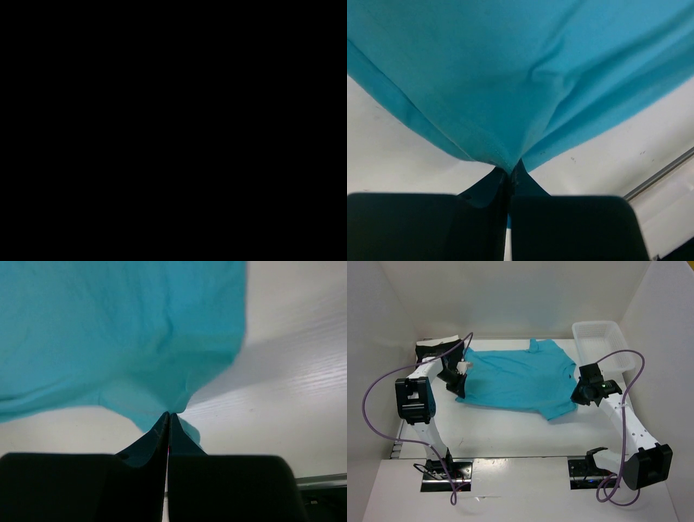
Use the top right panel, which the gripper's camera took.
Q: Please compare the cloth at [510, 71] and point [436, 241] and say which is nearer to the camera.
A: point [436, 241]
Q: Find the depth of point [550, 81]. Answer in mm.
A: 176 millimeters
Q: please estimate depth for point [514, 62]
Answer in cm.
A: 15.7 centimeters
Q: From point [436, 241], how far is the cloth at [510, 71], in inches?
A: 5.7 inches
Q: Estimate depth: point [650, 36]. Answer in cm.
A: 18.7 centimeters
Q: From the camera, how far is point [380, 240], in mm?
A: 30 millimeters
